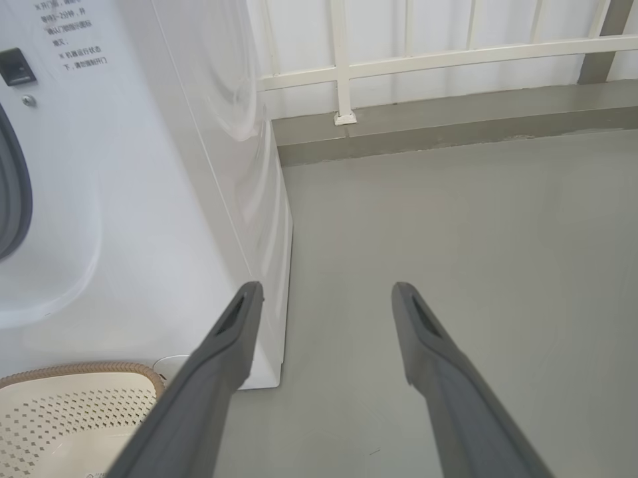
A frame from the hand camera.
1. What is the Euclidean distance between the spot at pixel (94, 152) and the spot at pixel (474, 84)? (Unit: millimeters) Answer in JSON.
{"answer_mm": 1344}
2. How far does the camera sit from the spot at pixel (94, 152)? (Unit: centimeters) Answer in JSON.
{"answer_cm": 24.5}
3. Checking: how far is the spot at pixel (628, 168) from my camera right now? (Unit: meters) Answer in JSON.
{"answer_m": 0.865}
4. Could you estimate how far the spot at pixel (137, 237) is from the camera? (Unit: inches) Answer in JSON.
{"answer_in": 11.6}
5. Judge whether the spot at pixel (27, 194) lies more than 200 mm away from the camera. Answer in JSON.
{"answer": true}
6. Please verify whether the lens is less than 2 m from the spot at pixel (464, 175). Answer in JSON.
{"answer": true}
